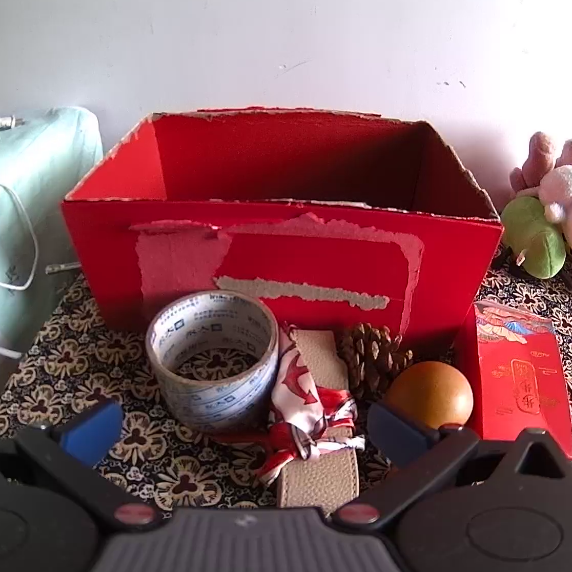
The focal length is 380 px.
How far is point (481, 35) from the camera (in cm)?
31.3
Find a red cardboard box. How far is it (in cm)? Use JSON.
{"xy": [341, 219], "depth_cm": 21.6}
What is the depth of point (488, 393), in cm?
21.4
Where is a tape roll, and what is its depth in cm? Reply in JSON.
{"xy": [216, 319], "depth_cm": 28.4}
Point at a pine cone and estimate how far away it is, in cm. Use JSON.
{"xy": [372, 356], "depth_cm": 23.8}
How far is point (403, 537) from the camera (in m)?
0.051
